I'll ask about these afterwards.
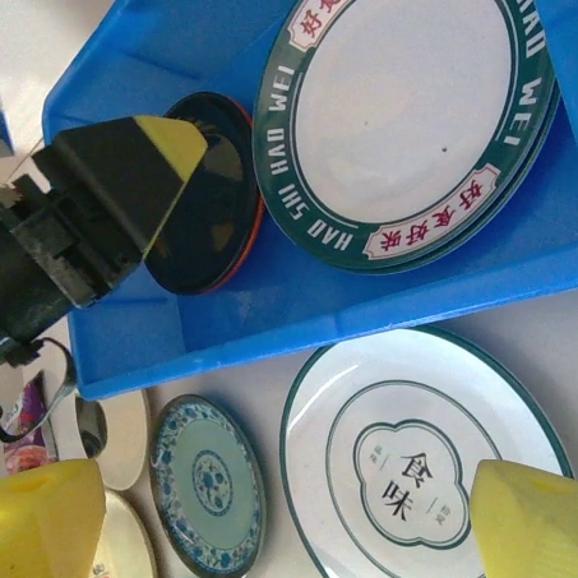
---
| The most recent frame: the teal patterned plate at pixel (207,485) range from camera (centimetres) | 42 |
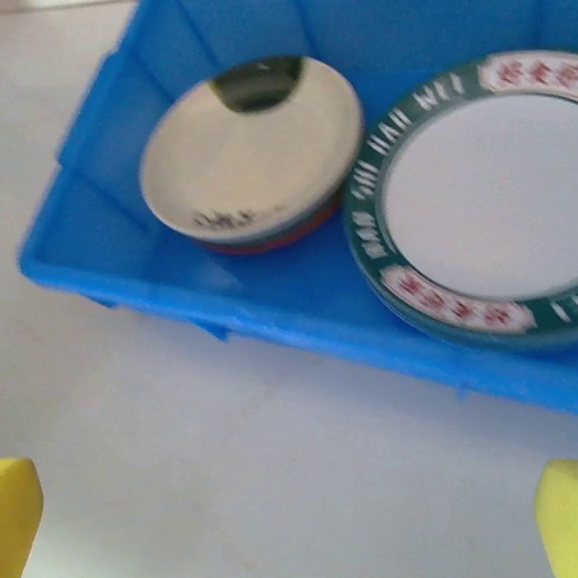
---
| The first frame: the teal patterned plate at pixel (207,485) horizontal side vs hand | left |
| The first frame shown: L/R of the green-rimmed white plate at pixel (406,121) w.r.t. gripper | right |
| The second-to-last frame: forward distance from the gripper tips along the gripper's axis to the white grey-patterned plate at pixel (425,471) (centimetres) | 14 |
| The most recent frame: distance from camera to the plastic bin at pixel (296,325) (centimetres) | 22 |
